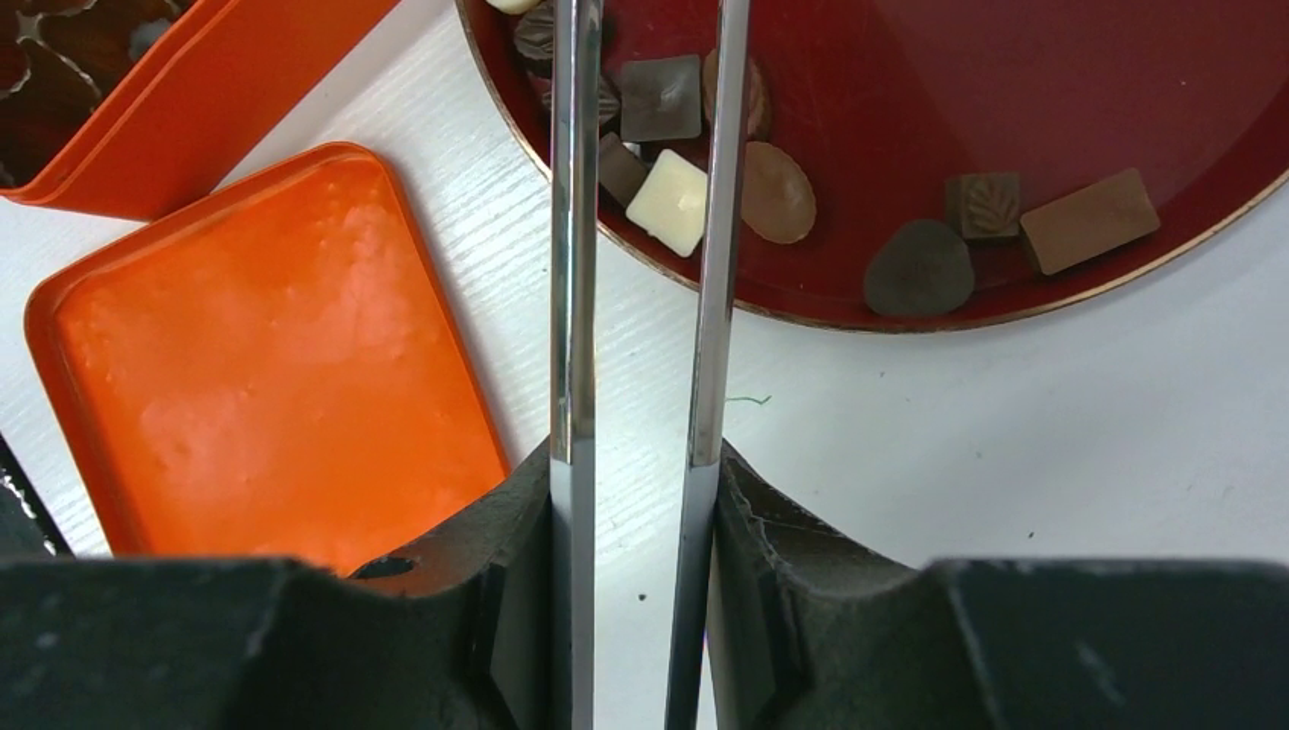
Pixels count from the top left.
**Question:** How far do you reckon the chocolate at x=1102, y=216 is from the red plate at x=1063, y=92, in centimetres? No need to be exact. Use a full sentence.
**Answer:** The real-world distance between the chocolate at x=1102, y=216 and the red plate at x=1063, y=92 is approximately 5 centimetres.

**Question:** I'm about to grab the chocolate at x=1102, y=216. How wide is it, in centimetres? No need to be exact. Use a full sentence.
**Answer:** A grasp on the chocolate at x=1102, y=216 requires a jaw opening of about 2 centimetres.

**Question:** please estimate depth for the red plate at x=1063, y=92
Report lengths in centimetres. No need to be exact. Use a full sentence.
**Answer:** In this image, the depth of the red plate at x=1063, y=92 is roughly 22 centimetres.

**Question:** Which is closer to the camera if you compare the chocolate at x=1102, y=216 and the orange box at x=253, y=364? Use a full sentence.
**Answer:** Of the orange box at x=253, y=364 and the chocolate at x=1102, y=216, the one nearer the lens is the chocolate.

